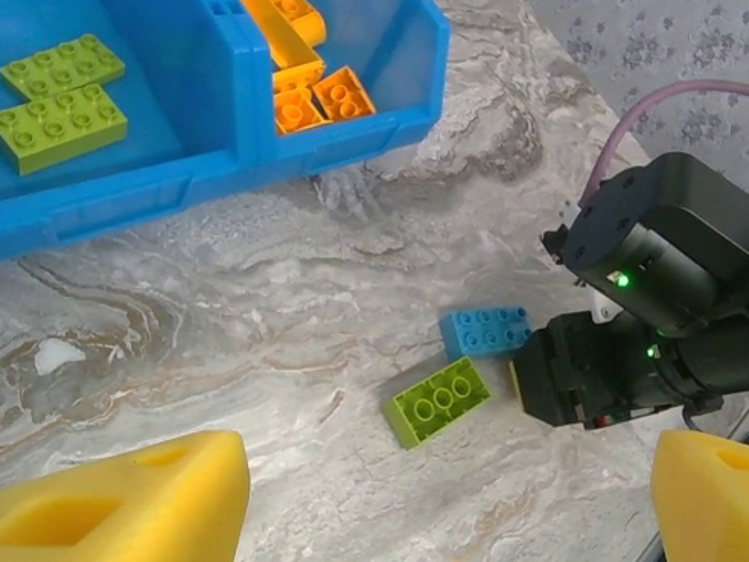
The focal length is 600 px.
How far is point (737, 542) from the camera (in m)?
0.07
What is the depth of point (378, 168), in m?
0.47
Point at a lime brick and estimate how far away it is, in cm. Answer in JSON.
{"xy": [40, 133], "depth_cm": 33.4}
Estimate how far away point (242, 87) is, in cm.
32.3
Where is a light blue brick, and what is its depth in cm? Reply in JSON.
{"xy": [483, 331], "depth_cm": 41.5}
